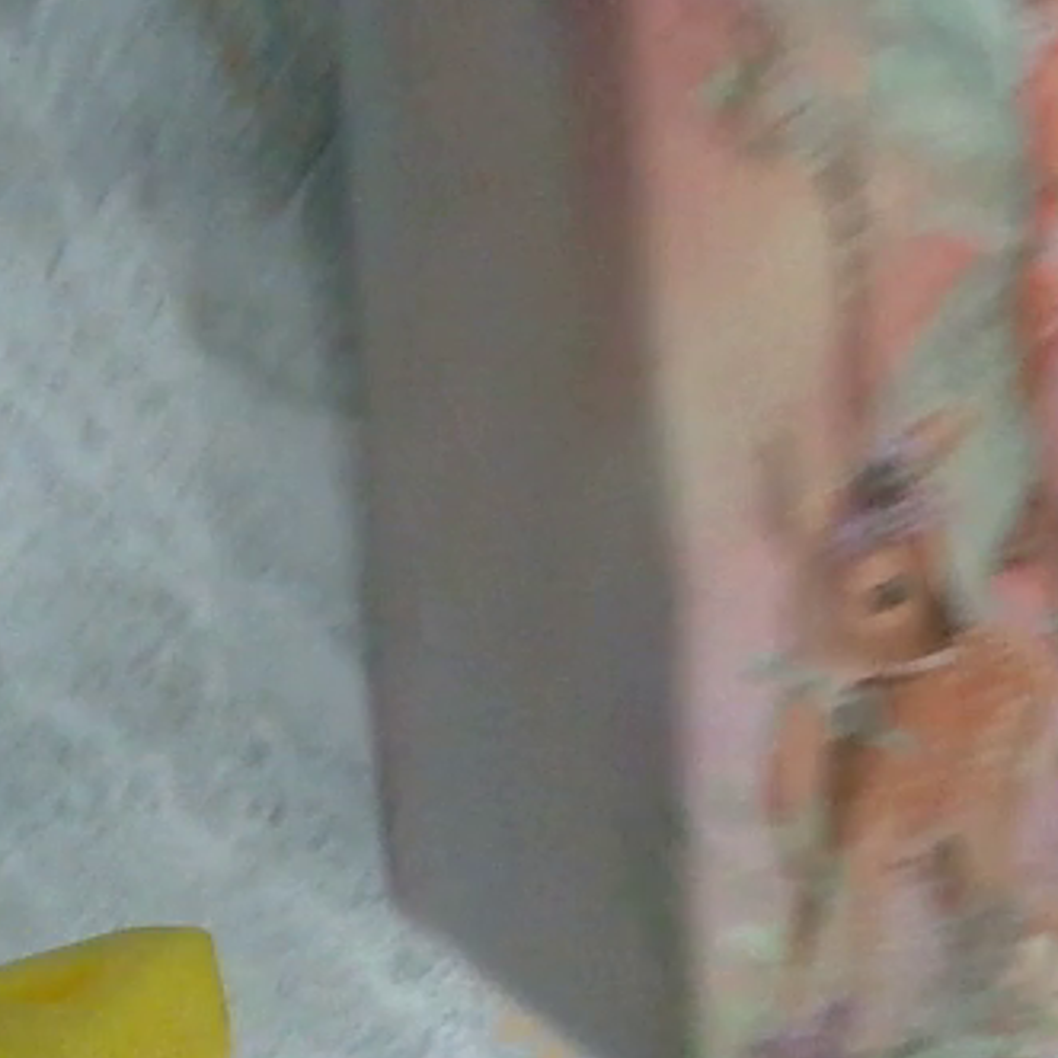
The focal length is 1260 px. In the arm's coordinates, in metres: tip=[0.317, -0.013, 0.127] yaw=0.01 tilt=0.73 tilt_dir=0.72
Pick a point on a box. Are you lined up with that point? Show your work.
Box: pixel (973, 397)
Where the gripper would land if lowered vertically: (229, 765)
Gap right in the image ≈ 0.063 m
Gap up in the image ≈ 0.050 m
Image right, in the arm's axes = (cos(yaw), sin(yaw)) = (cos(0.01), sin(0.01)) = (1.000, 0.010)
Image up, in the arm's axes = (-sin(yaw), cos(yaw)) = (-0.010, 1.000)
Move = gap right × image right + gap up × image up = 0.063 × (1.000, 0.010) + 0.050 × (-0.010, 1.000) = (0.062, 0.051) m
New position = tip + move = (0.317, -0.013) + (0.062, 0.051) = (0.379, 0.038) m
Distance to move = √(0.062² + 0.051²) = 0.080 m
Lined up (within 0.02 m)? 0.080 ≥ 0.02, so no
